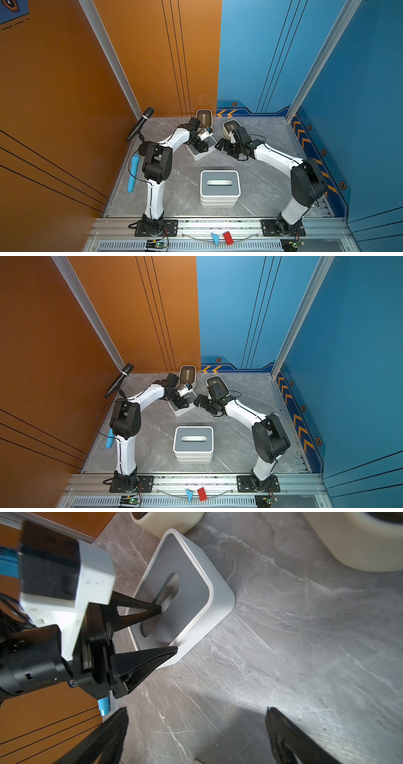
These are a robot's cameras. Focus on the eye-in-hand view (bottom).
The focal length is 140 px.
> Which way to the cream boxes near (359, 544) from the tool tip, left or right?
right
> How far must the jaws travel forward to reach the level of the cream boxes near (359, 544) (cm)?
about 4.5 cm
